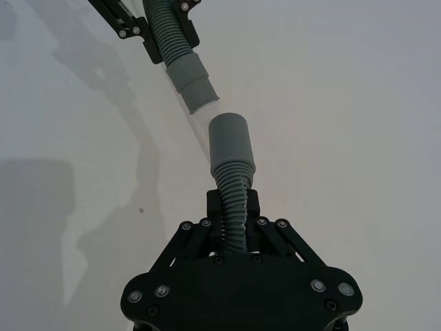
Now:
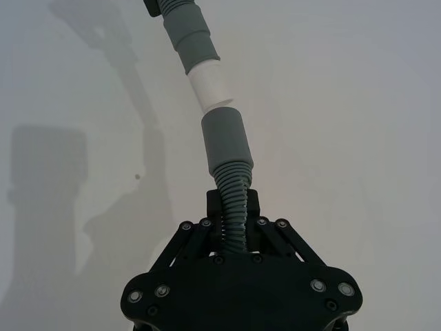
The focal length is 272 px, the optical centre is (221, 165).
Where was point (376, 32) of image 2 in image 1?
[355, 63]
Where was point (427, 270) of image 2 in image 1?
[428, 285]
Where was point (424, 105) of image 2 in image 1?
[406, 126]
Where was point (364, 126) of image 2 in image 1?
[353, 148]
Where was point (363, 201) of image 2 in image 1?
[359, 220]
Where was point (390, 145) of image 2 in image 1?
[378, 165]
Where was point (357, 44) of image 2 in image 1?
[338, 74]
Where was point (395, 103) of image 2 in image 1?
[379, 126]
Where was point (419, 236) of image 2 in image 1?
[416, 252]
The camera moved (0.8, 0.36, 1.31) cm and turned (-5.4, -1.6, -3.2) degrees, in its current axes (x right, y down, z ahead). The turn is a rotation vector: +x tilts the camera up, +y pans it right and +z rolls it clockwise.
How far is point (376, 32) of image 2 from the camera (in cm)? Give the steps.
In image 1: (355, 63)
Lens distortion: small
Without the rotation = (355, 63) rotated by (5.4, 1.6, 3.2) degrees = (377, 39)
Parallax in y = 39 - 32 = 7 px, too small to triangulate
Depth ~ 37.4 cm
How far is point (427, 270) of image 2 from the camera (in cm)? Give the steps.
In image 1: (428, 285)
Lens distortion: small
Without the rotation = (428, 285) rotated by (5.4, 1.6, 3.2) degrees = (426, 269)
Parallax in x = 426 - 427 = -1 px, too small to triangulate
Depth ~ 34.3 cm
